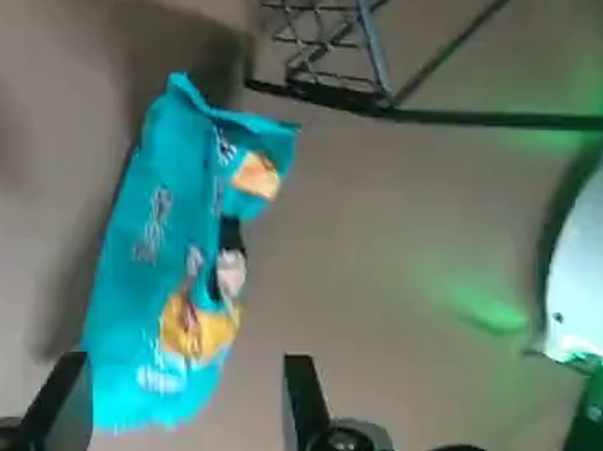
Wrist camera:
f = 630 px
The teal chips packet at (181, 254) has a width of 4.9 centimeters.
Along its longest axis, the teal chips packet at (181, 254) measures 10.7 centimeters.
